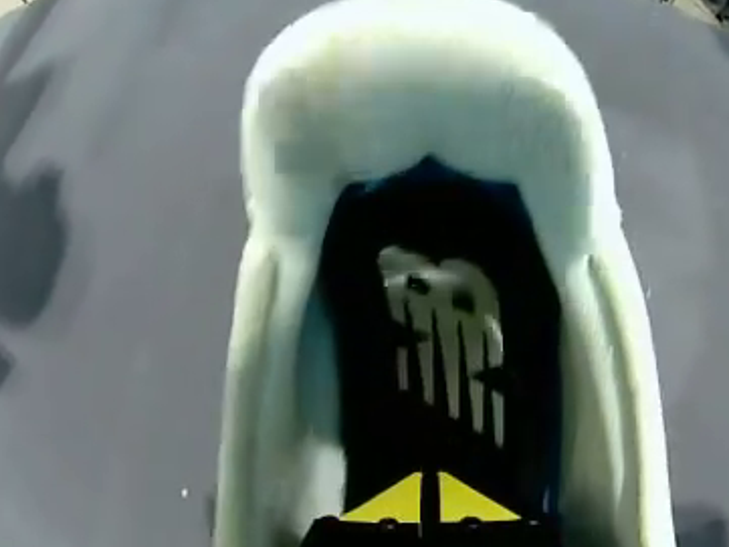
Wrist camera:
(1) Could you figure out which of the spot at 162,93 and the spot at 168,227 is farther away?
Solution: The spot at 162,93.
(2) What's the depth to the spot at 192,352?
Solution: 0.159 metres.
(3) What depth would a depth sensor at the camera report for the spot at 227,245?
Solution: 0.172 metres.
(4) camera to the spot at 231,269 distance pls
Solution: 0.168 metres.
